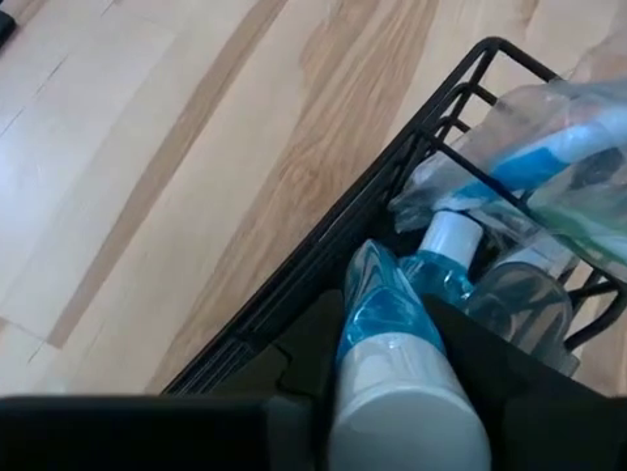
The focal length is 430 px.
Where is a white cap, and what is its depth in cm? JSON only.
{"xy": [408, 427], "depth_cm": 5.7}
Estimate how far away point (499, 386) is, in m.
0.062
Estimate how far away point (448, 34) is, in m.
0.246
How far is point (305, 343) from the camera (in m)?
0.075
